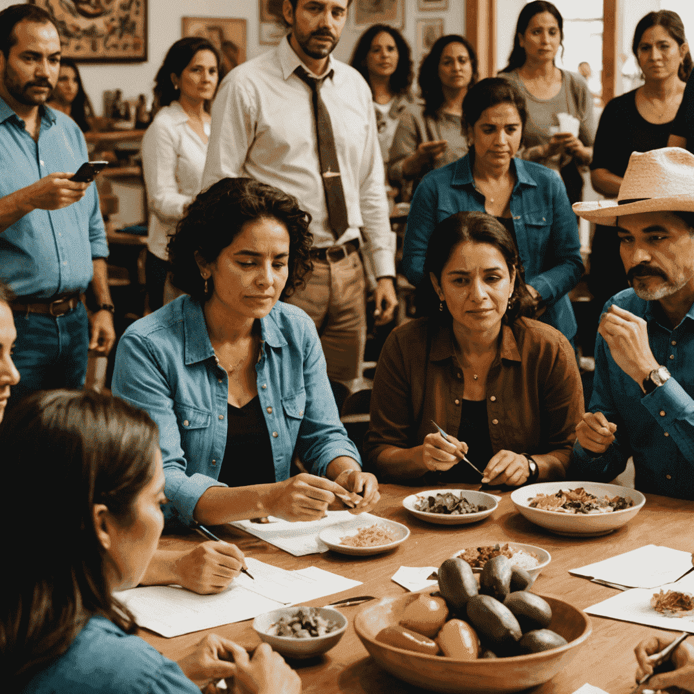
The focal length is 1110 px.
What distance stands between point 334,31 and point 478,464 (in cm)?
180

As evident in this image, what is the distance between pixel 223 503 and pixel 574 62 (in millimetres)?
6731

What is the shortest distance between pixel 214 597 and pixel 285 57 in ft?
8.21

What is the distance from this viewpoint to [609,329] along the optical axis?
2504 millimetres

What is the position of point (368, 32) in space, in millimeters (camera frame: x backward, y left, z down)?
(-5892, -112, -1667)

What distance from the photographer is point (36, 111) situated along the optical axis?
3639mm

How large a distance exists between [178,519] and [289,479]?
26 cm

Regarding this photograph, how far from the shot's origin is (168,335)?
8.21 feet

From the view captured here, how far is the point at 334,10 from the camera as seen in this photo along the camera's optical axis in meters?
3.84

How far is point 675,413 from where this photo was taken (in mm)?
2403

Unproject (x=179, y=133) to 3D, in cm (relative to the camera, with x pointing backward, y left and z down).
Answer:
(-489, 74, -94)

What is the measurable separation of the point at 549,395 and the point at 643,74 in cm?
222

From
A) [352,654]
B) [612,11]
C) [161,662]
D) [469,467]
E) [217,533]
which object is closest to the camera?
[161,662]

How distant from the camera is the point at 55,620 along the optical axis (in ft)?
3.79

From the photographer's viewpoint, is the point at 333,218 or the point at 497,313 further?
the point at 333,218

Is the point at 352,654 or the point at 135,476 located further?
the point at 352,654

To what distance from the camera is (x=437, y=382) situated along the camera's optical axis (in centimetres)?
288

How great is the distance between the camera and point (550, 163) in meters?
4.87

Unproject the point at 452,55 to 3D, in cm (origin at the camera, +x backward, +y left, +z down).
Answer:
(-520, -49, -136)

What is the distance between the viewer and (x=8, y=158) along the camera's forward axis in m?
3.49

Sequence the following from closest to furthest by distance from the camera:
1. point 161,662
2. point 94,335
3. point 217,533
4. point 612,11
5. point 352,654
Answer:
point 161,662, point 352,654, point 217,533, point 94,335, point 612,11

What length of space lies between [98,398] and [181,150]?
3775mm

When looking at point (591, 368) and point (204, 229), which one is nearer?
point (204, 229)
